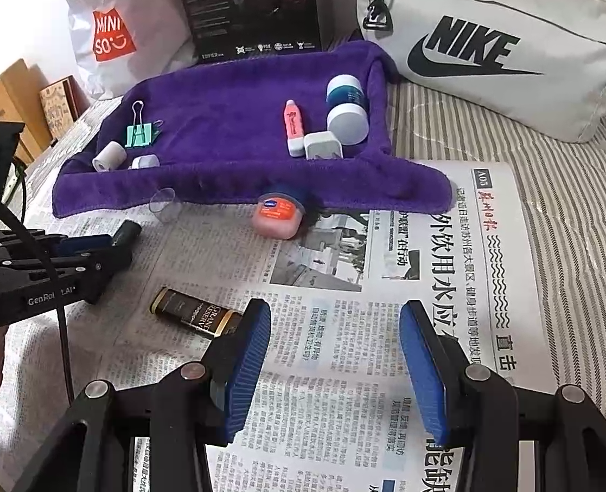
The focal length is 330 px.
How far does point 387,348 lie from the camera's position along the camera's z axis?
0.583ft

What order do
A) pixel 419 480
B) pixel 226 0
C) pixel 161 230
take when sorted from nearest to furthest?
pixel 419 480, pixel 161 230, pixel 226 0

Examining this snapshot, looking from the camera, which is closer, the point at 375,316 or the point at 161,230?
the point at 375,316

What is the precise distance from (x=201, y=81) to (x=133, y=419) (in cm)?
42.3

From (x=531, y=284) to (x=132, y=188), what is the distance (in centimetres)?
32.7

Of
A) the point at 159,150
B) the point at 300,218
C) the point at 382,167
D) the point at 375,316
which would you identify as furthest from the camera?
the point at 159,150

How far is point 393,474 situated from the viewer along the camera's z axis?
0.136 metres

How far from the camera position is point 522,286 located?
0.585 ft

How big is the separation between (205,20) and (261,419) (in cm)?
51.6

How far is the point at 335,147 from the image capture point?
24.2 centimetres

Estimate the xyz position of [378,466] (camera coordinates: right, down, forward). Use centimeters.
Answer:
(3.5, 11.3, 14.0)

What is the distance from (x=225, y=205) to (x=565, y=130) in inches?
13.25

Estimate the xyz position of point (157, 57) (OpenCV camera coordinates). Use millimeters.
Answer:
(-240, -292, 432)

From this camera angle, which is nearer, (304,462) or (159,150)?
(304,462)

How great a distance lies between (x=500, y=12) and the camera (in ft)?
0.700

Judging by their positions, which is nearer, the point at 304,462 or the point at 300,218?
the point at 304,462

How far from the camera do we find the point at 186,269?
239 mm

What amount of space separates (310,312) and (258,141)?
182mm

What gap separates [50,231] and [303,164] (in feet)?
0.985

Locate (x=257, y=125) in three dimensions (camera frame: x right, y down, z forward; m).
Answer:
(-0.048, -0.122, 0.325)

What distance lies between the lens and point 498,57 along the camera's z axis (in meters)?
0.238

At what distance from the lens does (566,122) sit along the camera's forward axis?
236mm

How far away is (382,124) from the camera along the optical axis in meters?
0.245
